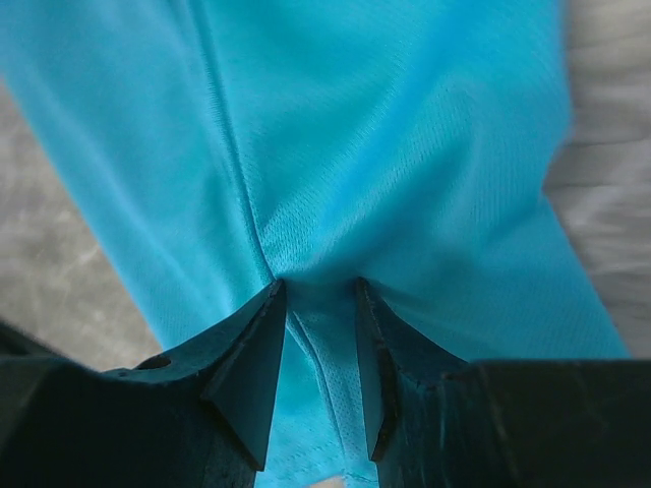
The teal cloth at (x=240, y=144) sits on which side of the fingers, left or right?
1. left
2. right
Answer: 1
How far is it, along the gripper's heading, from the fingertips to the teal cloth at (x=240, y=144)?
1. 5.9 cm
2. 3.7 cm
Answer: 2
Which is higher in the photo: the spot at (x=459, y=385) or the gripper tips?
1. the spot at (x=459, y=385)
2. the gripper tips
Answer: 2
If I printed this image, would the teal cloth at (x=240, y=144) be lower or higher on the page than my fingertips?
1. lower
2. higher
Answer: 2
